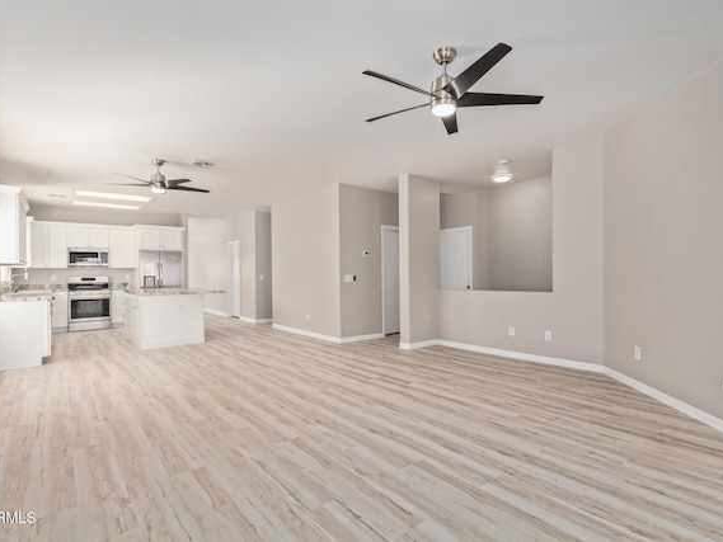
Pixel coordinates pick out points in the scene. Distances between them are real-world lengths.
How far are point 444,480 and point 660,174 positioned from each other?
3351 mm

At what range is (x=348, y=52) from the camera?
269 centimetres

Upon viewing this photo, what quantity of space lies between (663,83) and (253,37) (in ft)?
10.6

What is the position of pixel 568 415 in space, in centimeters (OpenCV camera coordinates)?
(170, 119, 331)

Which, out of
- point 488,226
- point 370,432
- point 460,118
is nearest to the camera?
point 370,432

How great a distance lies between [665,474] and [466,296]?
12.6ft

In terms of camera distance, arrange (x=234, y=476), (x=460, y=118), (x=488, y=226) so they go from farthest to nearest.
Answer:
(x=488, y=226), (x=460, y=118), (x=234, y=476)

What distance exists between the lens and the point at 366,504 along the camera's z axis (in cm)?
205

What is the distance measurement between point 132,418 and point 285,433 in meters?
1.37

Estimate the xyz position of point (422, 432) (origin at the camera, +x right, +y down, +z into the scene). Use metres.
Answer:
(0.45, 1.20, 2.97)

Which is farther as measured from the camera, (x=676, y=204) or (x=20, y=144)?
(x=20, y=144)

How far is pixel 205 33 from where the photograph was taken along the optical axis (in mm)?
2448

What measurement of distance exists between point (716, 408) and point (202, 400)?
4.23m

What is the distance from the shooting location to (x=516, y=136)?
447 centimetres

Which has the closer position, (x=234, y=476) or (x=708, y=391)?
(x=234, y=476)

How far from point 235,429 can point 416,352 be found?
3.38m

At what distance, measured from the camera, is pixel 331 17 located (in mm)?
2321

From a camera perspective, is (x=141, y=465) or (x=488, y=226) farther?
(x=488, y=226)

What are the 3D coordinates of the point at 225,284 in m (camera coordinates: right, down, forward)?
(-3.88, 0.40, 11.19)

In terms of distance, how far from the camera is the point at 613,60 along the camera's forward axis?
2886 millimetres

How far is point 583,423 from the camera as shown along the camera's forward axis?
3.15 meters

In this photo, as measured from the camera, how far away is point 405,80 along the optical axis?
3.13 metres

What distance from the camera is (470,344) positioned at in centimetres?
605
